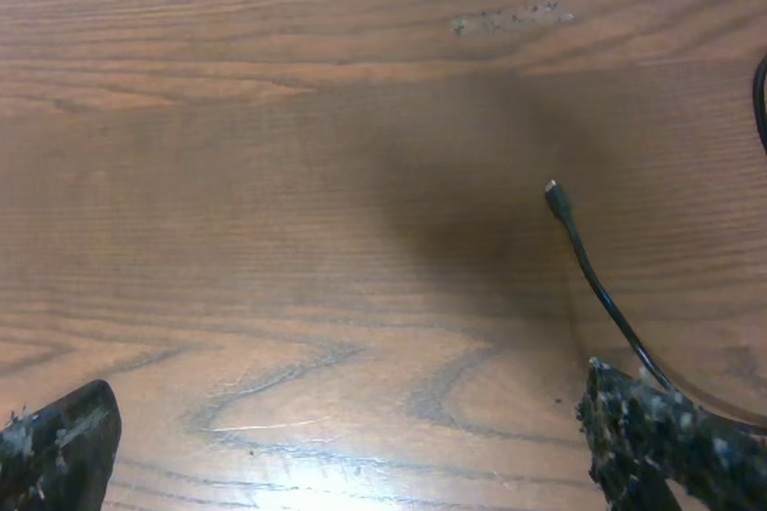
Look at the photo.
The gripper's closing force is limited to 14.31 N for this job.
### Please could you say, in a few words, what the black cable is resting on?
On the wooden surface.

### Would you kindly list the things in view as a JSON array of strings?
["wooden surface", "black cable with a small connector", "two dark, worn gripper fingers"]

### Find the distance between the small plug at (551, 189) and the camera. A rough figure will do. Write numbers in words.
Two hundred eighty-eight millimetres.

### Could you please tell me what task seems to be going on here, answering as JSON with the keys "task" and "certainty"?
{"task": "possibly approaching or handling a black cable on a wooden surface", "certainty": "low"}

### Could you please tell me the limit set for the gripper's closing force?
The gripper's closing force is limited to 14.31 N.

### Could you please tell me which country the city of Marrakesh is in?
Marrakesh is in Morocco.

